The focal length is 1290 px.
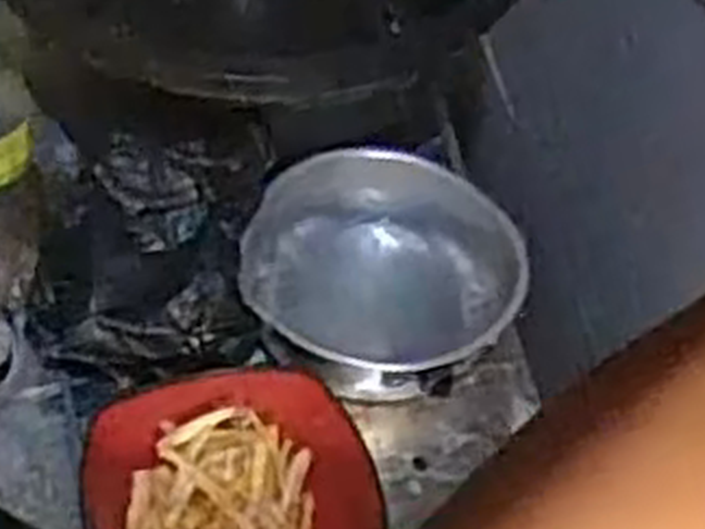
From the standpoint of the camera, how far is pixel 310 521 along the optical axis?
0.828 meters

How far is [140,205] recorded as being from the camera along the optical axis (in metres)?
0.856

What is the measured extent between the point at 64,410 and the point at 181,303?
12.2cm

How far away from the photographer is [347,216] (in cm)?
99.7

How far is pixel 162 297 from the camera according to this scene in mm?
850

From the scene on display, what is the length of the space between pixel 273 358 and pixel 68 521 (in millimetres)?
175

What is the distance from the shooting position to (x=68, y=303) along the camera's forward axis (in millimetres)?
860

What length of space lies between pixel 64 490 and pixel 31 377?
87 mm

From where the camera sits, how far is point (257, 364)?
866mm

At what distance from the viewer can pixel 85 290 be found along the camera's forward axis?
856mm

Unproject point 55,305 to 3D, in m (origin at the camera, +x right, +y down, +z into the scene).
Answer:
(-0.202, 0.028, 0.860)

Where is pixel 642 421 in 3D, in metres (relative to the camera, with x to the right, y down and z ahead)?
(0.086, 0.047, 0.402)

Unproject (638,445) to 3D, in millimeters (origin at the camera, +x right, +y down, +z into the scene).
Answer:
(85, 55, 404)

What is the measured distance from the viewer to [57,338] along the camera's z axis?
85.1 centimetres

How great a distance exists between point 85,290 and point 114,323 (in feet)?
0.118

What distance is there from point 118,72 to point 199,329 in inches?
7.13

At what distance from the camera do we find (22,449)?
860mm
